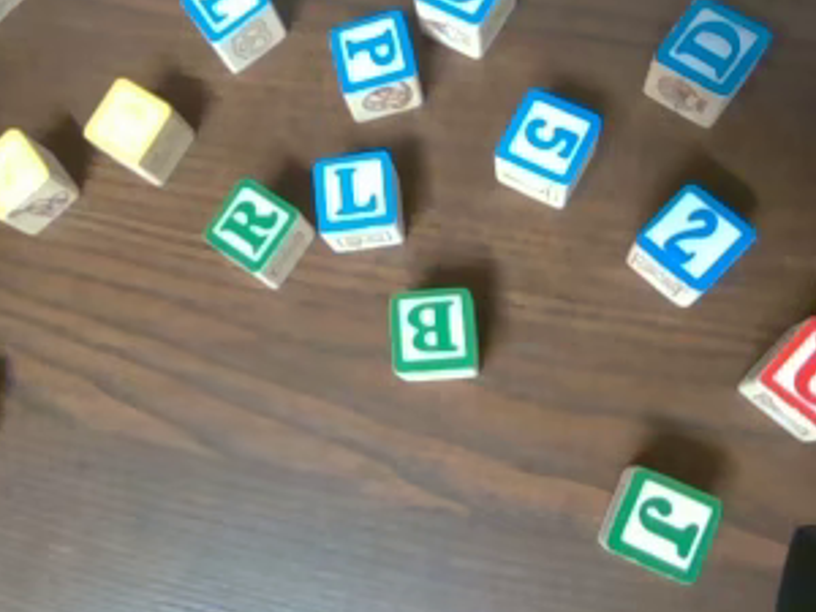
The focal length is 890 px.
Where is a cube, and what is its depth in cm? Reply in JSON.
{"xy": [711, 50], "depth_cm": 31.7}
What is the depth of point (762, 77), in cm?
34.2
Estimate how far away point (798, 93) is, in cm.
33.8
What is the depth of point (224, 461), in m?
0.364
